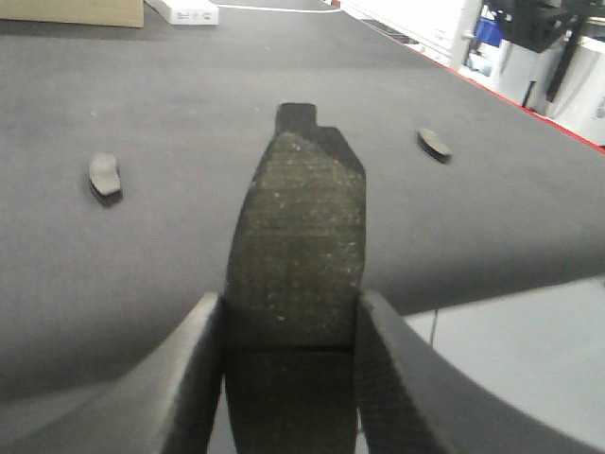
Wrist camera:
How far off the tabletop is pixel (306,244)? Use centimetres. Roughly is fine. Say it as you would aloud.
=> twenty-seven centimetres
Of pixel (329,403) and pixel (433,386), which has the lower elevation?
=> pixel (329,403)
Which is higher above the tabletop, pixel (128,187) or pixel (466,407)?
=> pixel (466,407)
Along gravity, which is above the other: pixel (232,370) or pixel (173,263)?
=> pixel (232,370)
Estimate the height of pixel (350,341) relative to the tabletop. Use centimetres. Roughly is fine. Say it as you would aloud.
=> twenty-five centimetres
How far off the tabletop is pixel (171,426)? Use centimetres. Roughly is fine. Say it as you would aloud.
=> twenty-seven centimetres
